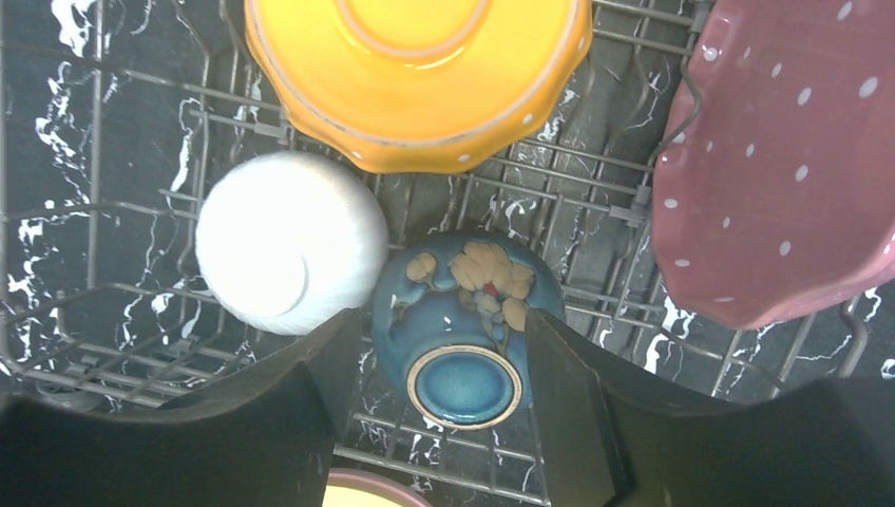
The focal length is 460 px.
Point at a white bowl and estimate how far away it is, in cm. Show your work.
Position in the image: (290, 227)
Endpoints: (207, 283), (374, 196)
Size in pixels = sqrt((374 - 207)**2 + (283 - 196)**2) = 188 px
Real size ~ 10.5 cm
Distance from the camera = focal length * real size / size in pixels = 460 * 10.5 / 188 = 25.7 cm
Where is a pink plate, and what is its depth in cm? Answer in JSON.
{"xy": [775, 195], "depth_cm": 18.4}
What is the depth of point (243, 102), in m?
0.291
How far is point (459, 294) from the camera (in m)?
0.235
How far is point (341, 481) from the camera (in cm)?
32.3
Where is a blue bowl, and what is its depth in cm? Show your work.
Position in the image: (461, 284)
Endpoints: (424, 414), (497, 235)
Size in pixels = sqrt((497 - 424)**2 + (414 - 235)**2) = 193 px
Real size ~ 10.6 cm
Distance from the camera = focal length * real size / size in pixels = 460 * 10.6 / 193 = 25.3 cm
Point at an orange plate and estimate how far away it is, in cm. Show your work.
Position in the image: (418, 81)
Endpoints: (274, 86), (563, 86)
Size in pixels = 563 - 274 = 289 px
Real size ~ 15.2 cm
Distance from the camera = focal length * real size / size in pixels = 460 * 15.2 / 289 = 24.2 cm
